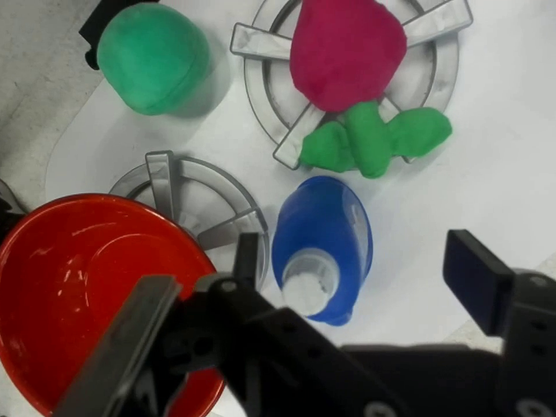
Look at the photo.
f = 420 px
Work out whether the bottle at <328, 232> or the bowl at <77, 296> is the more distant one.
Answer: The bowl
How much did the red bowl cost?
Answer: The photo can't tell us what the bowl cost.
i need the depth for the plush at <346, 55>
Answer: About 21.4 centimeters
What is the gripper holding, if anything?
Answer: The gripper doesn't appear to be holding anything, as nothing is visible between its open jaws.
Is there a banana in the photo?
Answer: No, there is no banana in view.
